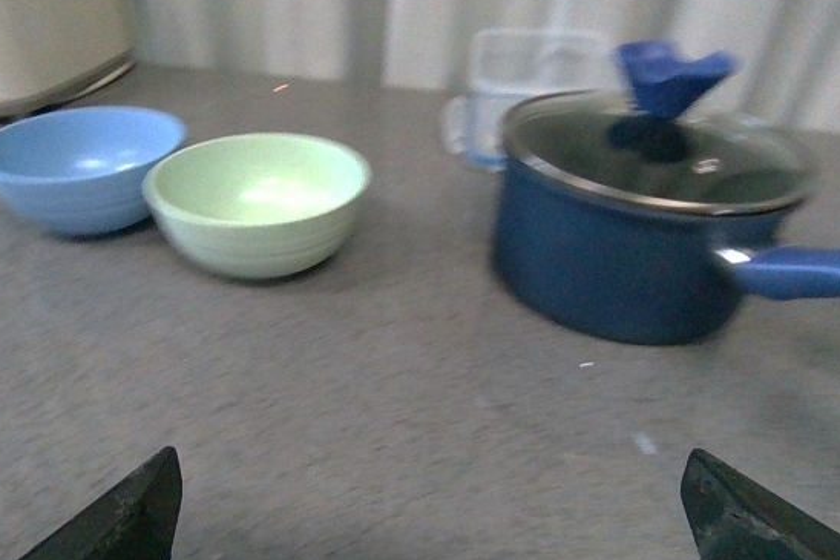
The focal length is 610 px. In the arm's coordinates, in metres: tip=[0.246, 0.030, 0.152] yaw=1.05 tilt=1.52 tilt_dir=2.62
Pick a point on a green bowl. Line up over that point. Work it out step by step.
Green bowl: pixel (256, 206)
Spot straight below the gripper: below the picture
Error right in the picture ≈ -0.088 m
Error up in the picture ≈ 0.345 m
Picture right, in the arm's axes = (cos(yaw), sin(yaw)) = (cos(1.05), sin(1.05)) = (0.498, 0.867)
Picture up, in the arm's axes = (-sin(yaw), cos(yaw)) = (-0.867, 0.498)
Move = error right × picture right + error up × picture up = -0.088 × (0.498, 0.867) + 0.345 × (-0.867, 0.498) = (-0.343, 0.096) m
Target = tip + move = (0.246, 0.030) + (-0.343, 0.096) = (-0.097, 0.126) m
Distance to move = √((-0.343)² + 0.096²) = 0.356 m
Lined up to begin with (within 0.02 m)? 0.356 ≥ 0.02, so no
